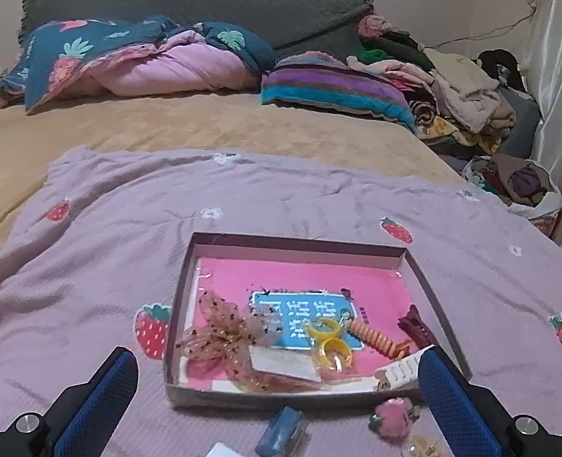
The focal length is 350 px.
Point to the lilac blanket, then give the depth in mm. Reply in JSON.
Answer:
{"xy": [62, 304], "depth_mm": 333}

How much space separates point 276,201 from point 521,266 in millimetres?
478

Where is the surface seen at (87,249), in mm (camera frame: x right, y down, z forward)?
(-248, 23, 396)

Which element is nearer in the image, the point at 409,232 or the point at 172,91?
the point at 409,232

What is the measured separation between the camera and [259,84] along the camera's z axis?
1.31 m

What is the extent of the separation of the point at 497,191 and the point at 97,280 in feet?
5.54

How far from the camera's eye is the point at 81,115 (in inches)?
37.55

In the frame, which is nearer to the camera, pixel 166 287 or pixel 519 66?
pixel 166 287

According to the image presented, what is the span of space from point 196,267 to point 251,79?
1068 mm

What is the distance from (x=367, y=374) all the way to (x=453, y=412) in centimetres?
27.3

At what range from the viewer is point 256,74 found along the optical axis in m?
1.28

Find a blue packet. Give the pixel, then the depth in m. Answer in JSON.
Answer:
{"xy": [278, 434], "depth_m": 0.238}

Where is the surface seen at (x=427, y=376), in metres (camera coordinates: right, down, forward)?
(0.049, 0.048, 0.099)

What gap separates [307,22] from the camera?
1.81 metres

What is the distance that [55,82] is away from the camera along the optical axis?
37.92 inches

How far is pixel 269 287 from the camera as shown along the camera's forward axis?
42.2 centimetres

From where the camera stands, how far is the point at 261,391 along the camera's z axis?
0.29 meters

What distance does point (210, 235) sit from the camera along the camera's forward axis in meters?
0.44

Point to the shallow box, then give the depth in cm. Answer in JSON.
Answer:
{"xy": [387, 292], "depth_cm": 44.8}

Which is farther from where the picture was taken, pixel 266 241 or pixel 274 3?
pixel 274 3
